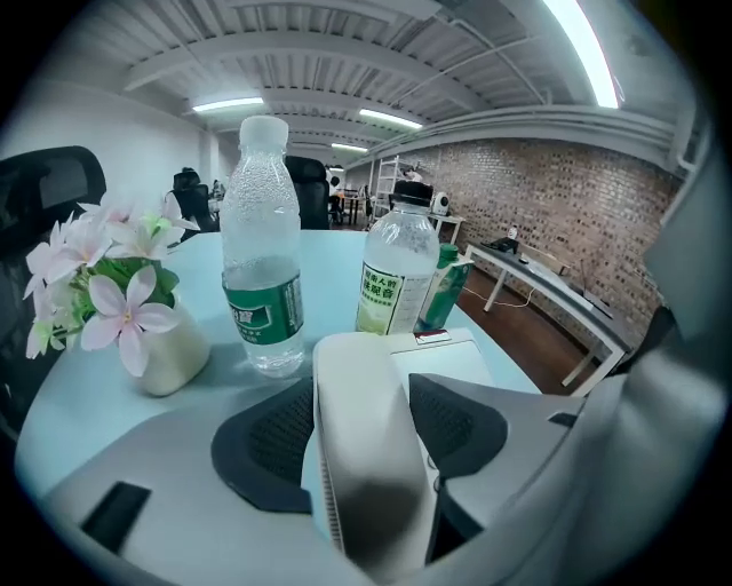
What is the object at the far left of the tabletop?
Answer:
A white pot of pale pink flowers
Say which is nearer to the lens: the shorter bottle at (394, 286) or the spot at (235, 207).
Answer:
Checking the shorter bottle at (394, 286) against the spot at (235, 207), the one with less depth is the spot at (235, 207).
How far does the camera sit from the spot at (432, 298)?
Answer:
Measured from the camera, the spot at (432, 298) is 23.7cm away.
How far does the spot at (471, 282) lie from the point of view of this shot?
Answer:
Measured from the camera, the spot at (471, 282) is 231.2cm away.
What's the camera's distance to the spot at (480, 236)?
Answer:
Looking through the camera, the spot at (480, 236) is about 266.2cm away.
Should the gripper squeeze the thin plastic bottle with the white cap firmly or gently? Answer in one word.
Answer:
Gently
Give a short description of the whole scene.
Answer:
A gripper is reaching over a pale tabletop that holds several items, including drink containers and a small decoration. Behind it is an office-like room with dark chairs, other desks, a brick-patterned wall and bright strip lights on a white ceiling.
